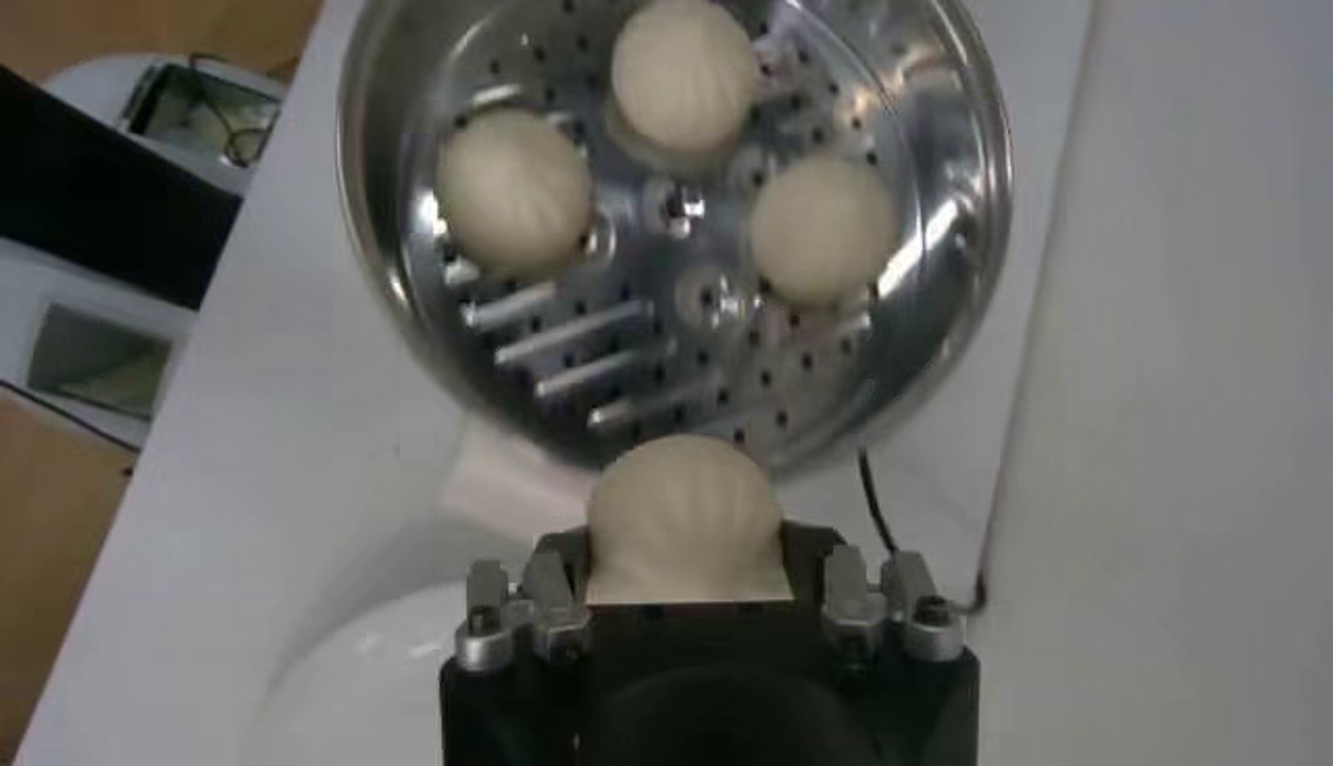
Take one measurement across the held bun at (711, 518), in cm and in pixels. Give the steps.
Real size ≈ 6.7 cm
Edge pixels: (588, 521), (782, 517)
Size in the image = √((782 - 588)² + (521 - 517)²) = 194 px
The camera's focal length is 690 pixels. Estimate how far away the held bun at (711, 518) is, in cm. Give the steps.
Depth = focal length · real size / size in the image = 690 · 6.7 / 194 = 23.8 cm
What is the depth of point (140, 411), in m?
0.988
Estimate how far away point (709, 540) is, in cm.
22.9
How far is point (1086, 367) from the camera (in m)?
0.552
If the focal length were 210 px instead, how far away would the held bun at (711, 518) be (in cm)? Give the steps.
Depth = focal length · real size / size in the image = 210 · 6.7 / 194 = 7.3 cm
